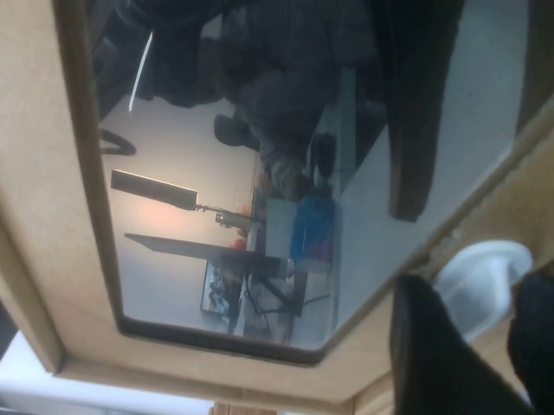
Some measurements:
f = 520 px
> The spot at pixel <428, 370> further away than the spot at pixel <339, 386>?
no
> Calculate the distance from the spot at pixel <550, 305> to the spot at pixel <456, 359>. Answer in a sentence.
The direct distance between the spot at pixel <550, 305> and the spot at pixel <456, 359> works out to 45 mm.
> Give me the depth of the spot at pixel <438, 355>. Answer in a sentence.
The camera is separated from the spot at pixel <438, 355> by 68 mm.
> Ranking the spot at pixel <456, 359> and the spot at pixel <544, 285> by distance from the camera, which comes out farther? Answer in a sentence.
Between the spot at pixel <456, 359> and the spot at pixel <544, 285>, the one lying at greater depth is the spot at pixel <544, 285>.
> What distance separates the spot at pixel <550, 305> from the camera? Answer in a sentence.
From the viewpoint of this photo, the spot at pixel <550, 305> is 100 mm away.
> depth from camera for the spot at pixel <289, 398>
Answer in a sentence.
Seen from the camera, the spot at pixel <289, 398> lies at a depth of 224 mm.
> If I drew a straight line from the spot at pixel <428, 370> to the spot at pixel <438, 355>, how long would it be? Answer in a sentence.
The direct distance between the spot at pixel <428, 370> and the spot at pixel <438, 355> works out to 8 mm.
